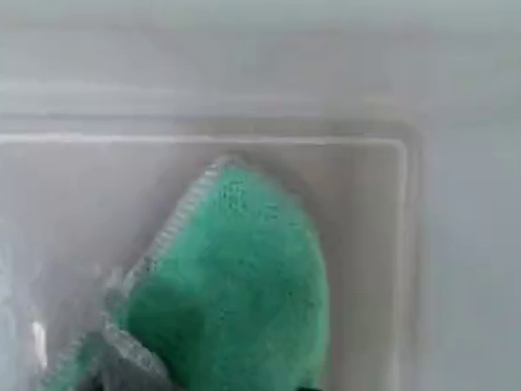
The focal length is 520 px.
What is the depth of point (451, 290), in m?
0.18
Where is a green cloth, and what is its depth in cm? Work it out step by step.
Location: (230, 297)
Endpoints: (159, 238), (326, 351)
Size in the image = sqrt((326 - 159)^2 + (351 - 238)^2) = 202 px
Real size ≈ 5.8 cm
Depth = focal length * real size / size in the image = 520 * 5.8 / 202 = 14.9 cm
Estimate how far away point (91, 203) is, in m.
0.16
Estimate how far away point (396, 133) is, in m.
0.17
